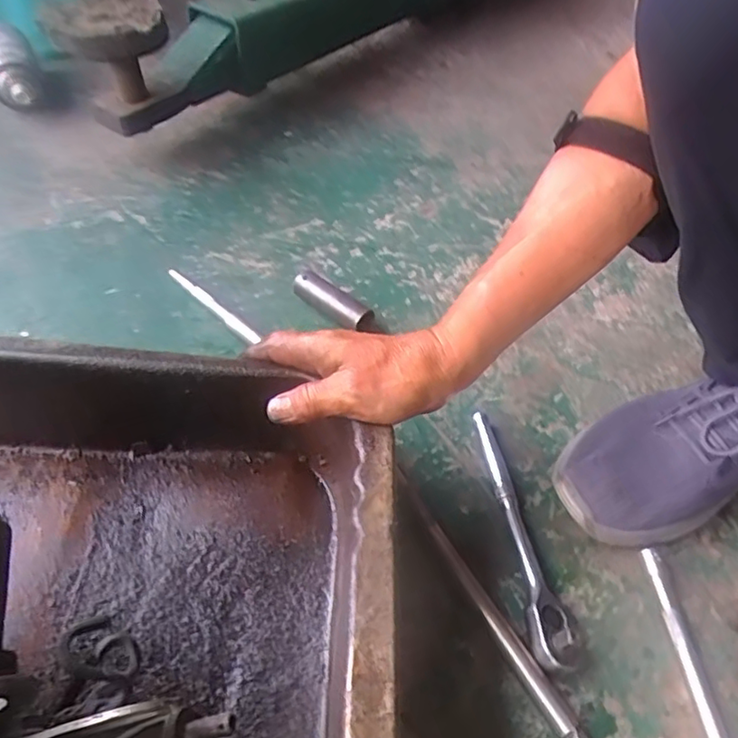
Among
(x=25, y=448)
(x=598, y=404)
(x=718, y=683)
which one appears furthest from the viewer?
(x=598, y=404)

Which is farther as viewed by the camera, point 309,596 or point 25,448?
point 25,448

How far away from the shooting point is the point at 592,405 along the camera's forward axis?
20.72 inches

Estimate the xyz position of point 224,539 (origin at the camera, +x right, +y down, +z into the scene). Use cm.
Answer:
(-9.8, 11.6, 41.3)

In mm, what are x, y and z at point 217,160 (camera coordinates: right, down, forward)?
(-184, -253, 740)

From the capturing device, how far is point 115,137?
2.304 ft

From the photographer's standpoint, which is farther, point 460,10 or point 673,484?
point 460,10

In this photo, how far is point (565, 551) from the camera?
1.420 ft

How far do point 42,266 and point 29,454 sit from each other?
0.222 meters

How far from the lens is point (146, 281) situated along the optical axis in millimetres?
576

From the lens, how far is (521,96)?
0.905 m

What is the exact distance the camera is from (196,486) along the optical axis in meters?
0.434

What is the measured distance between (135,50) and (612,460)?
1.913ft

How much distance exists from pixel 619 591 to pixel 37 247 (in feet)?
1.941

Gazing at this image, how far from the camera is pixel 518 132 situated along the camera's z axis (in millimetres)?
848

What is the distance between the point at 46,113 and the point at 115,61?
0.195m

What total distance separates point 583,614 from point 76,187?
0.638 metres

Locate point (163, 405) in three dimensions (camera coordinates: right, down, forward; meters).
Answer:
(-0.138, 0.025, 0.408)

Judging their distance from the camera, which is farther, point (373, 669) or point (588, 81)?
point (588, 81)

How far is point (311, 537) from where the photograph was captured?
41.8 cm

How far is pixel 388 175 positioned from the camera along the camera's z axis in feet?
2.432

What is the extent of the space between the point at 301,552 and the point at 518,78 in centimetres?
84.6

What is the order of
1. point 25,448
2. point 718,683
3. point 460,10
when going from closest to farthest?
point 718,683 < point 25,448 < point 460,10
